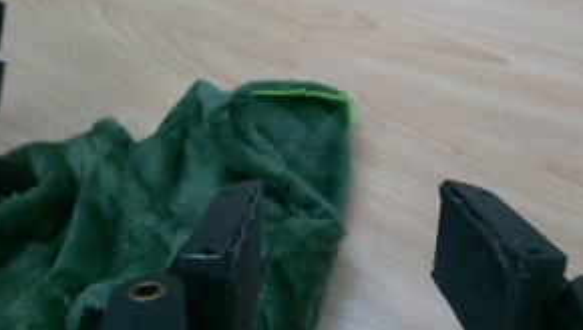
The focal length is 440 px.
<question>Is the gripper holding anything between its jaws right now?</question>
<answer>No, the jaws are open with nothing gripped between them.</answer>
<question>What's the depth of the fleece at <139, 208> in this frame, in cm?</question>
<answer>approx. 17.7 cm</answer>
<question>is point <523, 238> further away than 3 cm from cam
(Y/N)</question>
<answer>Y</answer>
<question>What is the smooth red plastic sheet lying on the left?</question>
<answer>It's a fuzzy dark green cloth, not red plastic.</answer>
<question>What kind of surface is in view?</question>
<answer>It is a light surface with a wood-grain look.</answer>
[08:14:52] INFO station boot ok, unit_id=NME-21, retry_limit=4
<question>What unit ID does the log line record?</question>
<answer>The log line records the unit ID NME-21.</answer>
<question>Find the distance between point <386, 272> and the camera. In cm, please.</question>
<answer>approx. 16.0 cm</answer>
